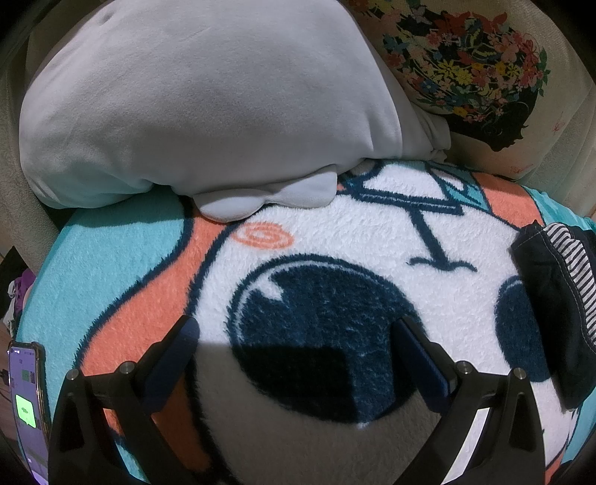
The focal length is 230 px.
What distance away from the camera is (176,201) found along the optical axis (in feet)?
0.544

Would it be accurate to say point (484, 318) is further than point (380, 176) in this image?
No

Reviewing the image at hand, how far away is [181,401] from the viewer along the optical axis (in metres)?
0.083

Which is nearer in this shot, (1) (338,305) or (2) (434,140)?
(1) (338,305)

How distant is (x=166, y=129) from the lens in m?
0.096

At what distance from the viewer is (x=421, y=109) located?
0.517 feet

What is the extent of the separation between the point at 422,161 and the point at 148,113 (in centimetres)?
23.6

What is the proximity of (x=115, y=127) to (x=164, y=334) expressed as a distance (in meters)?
0.118

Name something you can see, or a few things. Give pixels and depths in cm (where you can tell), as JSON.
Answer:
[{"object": "floral cushion", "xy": [473, 63]}, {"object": "grey plush pillow", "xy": [201, 100], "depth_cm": 9.1}, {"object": "lit phone", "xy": [26, 406]}]

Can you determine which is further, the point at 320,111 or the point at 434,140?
the point at 434,140

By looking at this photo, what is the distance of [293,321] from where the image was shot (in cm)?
11.1

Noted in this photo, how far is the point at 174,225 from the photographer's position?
0.493 feet

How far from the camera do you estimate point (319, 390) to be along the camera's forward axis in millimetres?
90

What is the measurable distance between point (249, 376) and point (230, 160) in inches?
4.71

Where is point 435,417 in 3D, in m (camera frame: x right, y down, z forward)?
(0.070, 0.083, 0.074)

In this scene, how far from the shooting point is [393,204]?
0.160 m

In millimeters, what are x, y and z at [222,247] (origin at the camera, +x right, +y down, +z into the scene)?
(-45, -2, 139)

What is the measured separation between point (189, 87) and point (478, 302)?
8.22 inches
